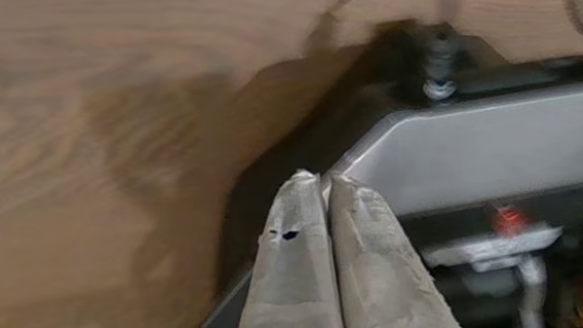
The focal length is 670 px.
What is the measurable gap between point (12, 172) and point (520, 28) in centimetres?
61.4

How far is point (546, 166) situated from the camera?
0.598m

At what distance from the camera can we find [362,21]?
76.7 cm

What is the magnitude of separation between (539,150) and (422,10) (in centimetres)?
25.9

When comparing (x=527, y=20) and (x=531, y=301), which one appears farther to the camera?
(x=527, y=20)

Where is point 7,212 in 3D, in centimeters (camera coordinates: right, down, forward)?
(-33.0, 5.6, 75.7)

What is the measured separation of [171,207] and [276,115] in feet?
0.552

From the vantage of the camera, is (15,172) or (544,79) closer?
(544,79)

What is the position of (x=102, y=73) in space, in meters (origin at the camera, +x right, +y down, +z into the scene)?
(-0.204, -0.096, 0.718)

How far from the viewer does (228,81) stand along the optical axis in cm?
75.7

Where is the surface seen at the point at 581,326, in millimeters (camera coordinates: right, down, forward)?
(324, 183, 746)

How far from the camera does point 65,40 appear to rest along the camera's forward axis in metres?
0.693

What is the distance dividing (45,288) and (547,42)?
68.8 centimetres

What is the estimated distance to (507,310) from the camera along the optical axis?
0.674m

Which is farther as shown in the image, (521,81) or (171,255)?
(171,255)

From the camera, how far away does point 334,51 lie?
2.542ft

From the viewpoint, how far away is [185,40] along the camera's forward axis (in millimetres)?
726

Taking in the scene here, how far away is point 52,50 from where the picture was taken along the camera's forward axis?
2.278ft

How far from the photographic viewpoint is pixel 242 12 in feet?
2.391

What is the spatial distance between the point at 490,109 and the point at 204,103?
0.332m

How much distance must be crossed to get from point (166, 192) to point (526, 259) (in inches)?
16.12
